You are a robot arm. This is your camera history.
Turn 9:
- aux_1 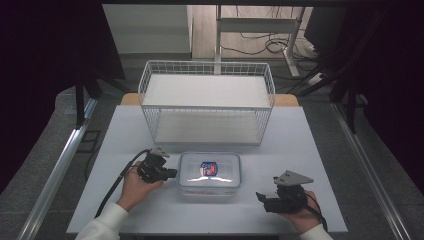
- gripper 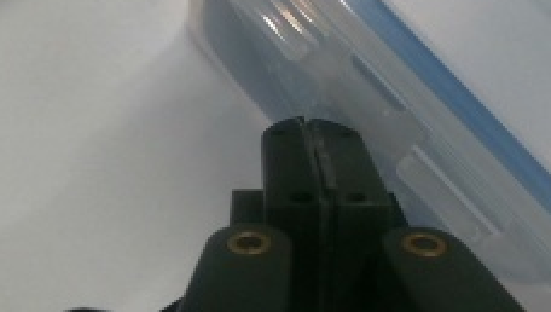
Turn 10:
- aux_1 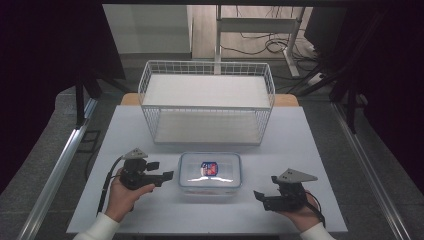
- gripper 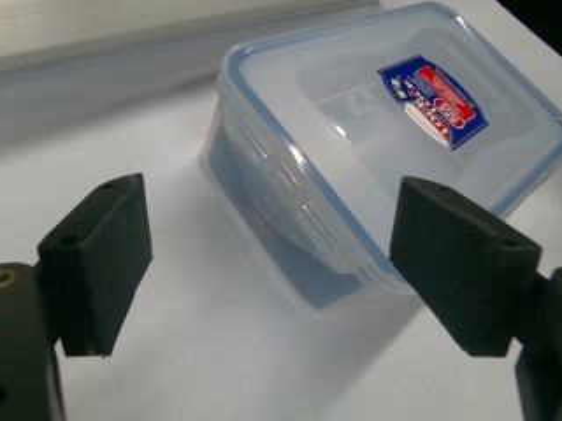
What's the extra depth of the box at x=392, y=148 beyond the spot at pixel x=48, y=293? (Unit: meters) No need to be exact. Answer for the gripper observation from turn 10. 0.09
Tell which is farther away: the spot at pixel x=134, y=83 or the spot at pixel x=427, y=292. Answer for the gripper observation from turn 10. spot at pixel x=134, y=83
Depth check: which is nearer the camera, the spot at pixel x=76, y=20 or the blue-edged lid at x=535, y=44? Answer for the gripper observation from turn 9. spot at pixel x=76, y=20
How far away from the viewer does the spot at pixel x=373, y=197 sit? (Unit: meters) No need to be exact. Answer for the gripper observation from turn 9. 0.09
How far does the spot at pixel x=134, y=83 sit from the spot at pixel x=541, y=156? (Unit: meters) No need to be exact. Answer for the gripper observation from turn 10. 0.22
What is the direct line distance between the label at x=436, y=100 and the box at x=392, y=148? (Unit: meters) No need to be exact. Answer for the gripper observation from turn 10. 0.05
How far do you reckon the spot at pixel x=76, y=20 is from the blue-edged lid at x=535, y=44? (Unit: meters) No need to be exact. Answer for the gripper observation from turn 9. 0.14
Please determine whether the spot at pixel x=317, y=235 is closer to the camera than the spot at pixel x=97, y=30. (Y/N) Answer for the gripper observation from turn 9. Y.
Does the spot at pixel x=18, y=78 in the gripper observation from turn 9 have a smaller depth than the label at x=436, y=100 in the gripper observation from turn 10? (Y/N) Y.
